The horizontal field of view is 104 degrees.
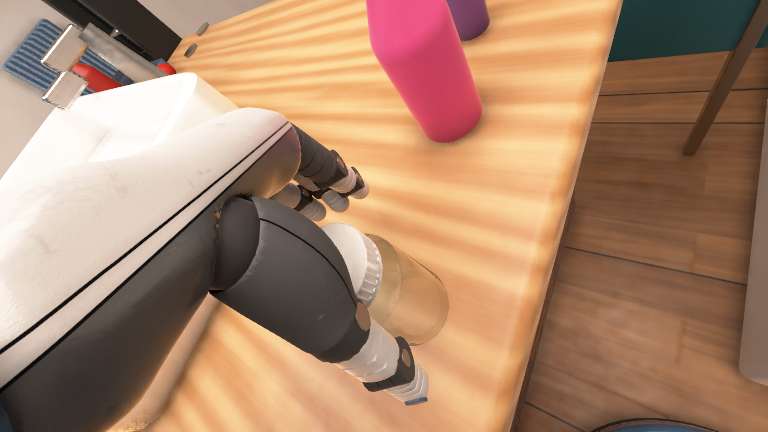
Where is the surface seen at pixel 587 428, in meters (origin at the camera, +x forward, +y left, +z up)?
(0.852, -0.569, -0.594)

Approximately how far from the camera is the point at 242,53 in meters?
0.78

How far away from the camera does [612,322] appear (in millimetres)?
917

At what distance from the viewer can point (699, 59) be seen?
1.09 meters

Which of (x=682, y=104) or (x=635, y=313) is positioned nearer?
(x=635, y=313)

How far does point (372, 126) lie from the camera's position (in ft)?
1.35

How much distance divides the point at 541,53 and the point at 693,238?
977 mm

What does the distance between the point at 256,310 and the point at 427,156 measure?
27.7 centimetres

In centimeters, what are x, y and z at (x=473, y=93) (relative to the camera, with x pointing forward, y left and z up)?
(29.9, -8.8, 12.0)

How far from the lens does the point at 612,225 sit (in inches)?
40.05

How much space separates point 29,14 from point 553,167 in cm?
229.3

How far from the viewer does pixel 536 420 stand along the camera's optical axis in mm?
913

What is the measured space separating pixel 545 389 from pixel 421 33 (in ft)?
3.53

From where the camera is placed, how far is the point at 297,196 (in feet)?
0.86

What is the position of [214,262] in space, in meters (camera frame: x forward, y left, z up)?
(0.088, 0.049, -0.013)

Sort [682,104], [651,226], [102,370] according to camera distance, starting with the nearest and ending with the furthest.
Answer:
[102,370], [651,226], [682,104]

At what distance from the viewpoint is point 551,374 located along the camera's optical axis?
0.94 metres

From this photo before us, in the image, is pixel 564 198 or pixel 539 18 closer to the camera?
pixel 564 198

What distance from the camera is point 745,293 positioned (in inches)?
31.79

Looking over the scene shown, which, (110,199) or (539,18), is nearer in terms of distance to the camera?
(110,199)

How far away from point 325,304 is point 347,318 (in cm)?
1.7

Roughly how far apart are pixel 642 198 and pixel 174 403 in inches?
51.70

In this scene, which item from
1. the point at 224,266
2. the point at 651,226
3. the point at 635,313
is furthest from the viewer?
the point at 651,226
